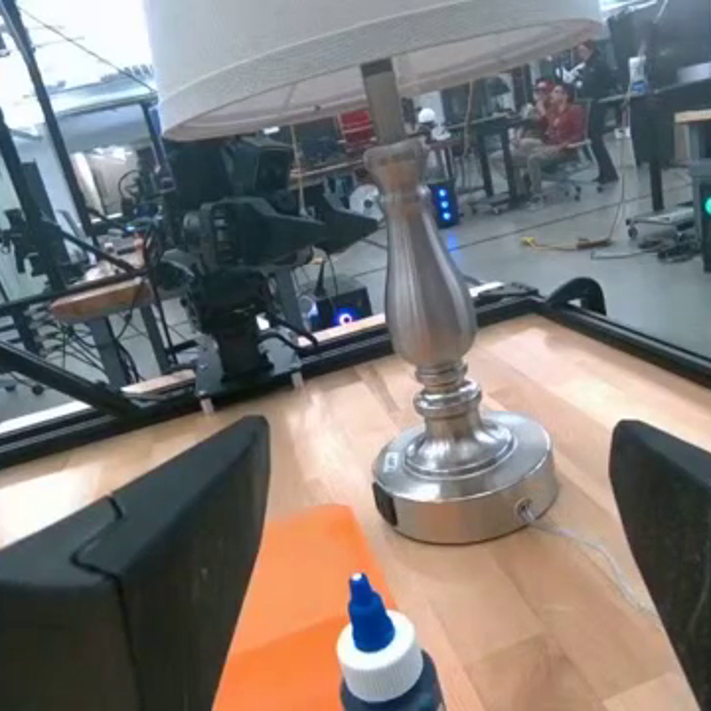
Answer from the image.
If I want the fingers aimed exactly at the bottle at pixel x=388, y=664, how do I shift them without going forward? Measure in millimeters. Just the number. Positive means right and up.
[-9, -109]
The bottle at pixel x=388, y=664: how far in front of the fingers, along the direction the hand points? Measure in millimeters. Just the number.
61
